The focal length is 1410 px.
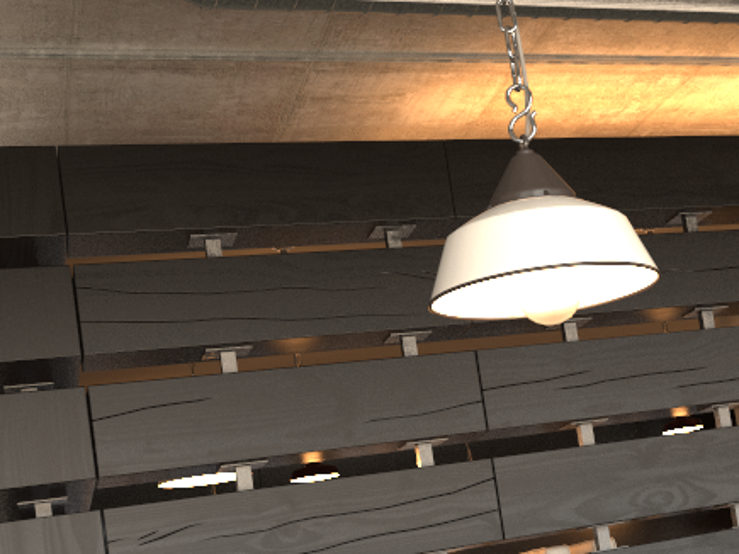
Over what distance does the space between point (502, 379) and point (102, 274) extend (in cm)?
129

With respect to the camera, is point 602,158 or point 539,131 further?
point 539,131

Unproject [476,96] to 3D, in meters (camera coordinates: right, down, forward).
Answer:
(0.43, -0.73, 5.96)

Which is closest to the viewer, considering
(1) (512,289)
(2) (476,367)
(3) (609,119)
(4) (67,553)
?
(1) (512,289)

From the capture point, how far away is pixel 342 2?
4.24m

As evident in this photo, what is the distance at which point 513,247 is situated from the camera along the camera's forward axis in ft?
6.96

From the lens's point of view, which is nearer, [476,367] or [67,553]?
[67,553]

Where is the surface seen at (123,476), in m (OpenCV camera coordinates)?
(-0.72, 0.63, 4.89)

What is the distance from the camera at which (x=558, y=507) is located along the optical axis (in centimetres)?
505

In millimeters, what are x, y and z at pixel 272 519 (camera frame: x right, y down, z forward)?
(-294, 784, 4882)

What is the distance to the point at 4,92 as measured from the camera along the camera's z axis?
559cm

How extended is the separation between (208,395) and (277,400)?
0.69 ft

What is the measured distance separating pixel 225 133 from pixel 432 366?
1.56 meters

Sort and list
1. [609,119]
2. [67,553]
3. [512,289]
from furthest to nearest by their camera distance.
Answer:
1. [609,119]
2. [67,553]
3. [512,289]

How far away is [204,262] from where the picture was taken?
505 cm

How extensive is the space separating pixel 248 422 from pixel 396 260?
2.43 feet

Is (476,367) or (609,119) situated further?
(609,119)

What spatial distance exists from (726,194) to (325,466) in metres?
1.95

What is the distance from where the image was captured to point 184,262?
5.04 m

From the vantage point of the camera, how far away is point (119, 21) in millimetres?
5050

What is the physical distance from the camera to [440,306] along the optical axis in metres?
2.33

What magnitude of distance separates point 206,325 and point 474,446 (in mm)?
6258

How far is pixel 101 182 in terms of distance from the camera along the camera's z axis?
5063 millimetres
